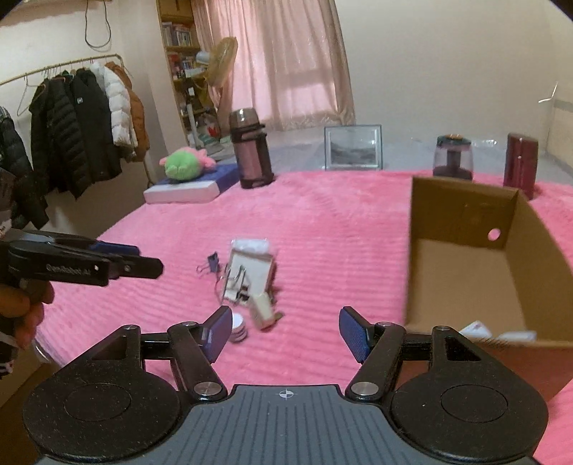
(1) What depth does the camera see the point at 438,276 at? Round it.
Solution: The point at 438,276 is at a depth of 0.39m.
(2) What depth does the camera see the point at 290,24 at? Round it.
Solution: The point at 290,24 is at a depth of 1.67m.
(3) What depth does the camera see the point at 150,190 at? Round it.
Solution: The point at 150,190 is at a depth of 0.99m.
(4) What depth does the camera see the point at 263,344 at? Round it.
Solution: The point at 263,344 is at a depth of 0.35m.
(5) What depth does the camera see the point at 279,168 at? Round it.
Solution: The point at 279,168 is at a depth of 1.09m.
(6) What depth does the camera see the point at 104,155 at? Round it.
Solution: The point at 104,155 is at a depth of 1.07m.
